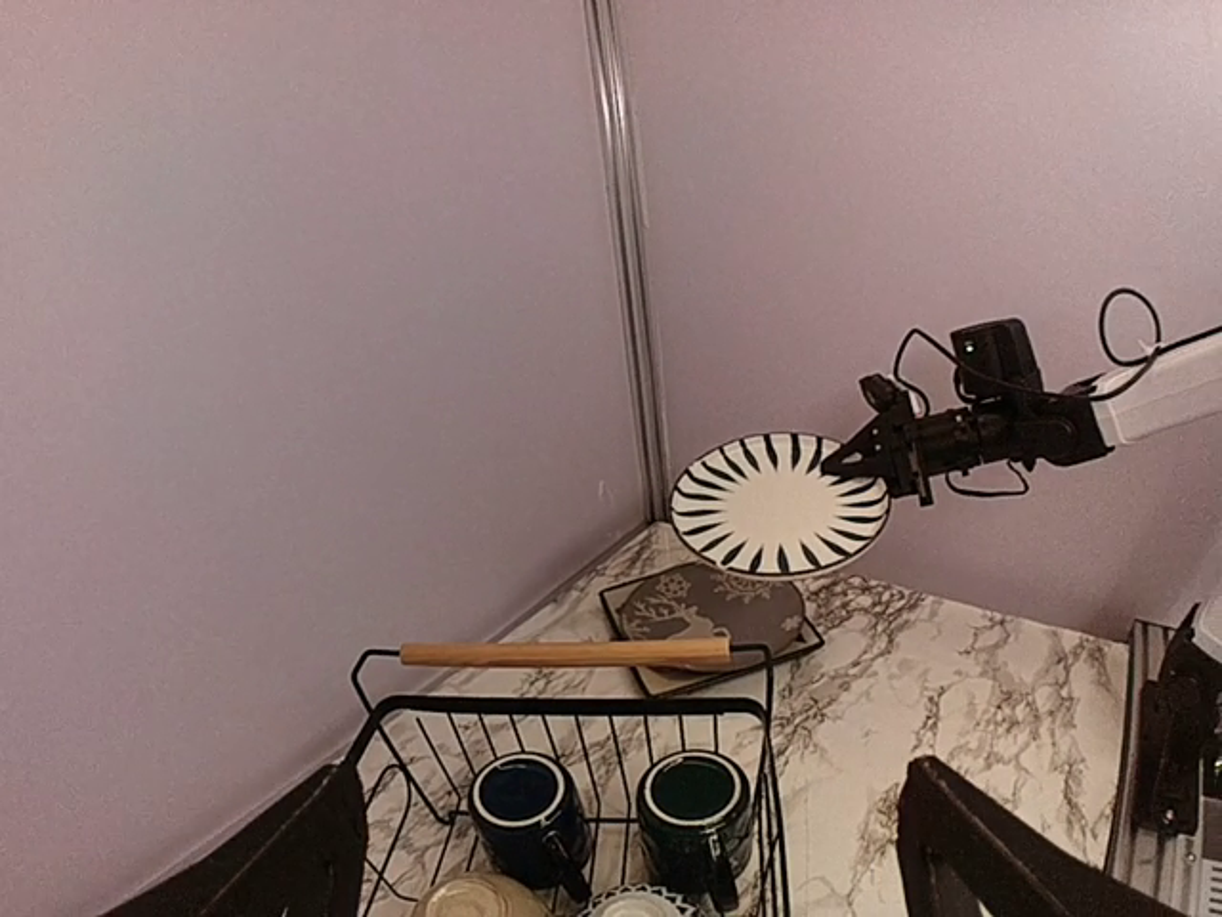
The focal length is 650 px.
Q: Is the plate seen at x=757, y=507 at a smaller or larger distance from the camera than the beige bowl seen at x=472, y=893? Say closer or farther.
A: Farther
Q: Is the 50 centimetres opening of the gripper wide enough for the plate seen at x=757, y=507?
A: Yes
Q: To end up at the plate seen at x=757, y=507, should the beige bowl seen at x=472, y=893 be nudged left or right?
A: Right
Q: Which way in the image, up or down, should the robot move the beige bowl seen at x=472, y=893 to put it at the plate seen at x=757, y=507?
A: Up
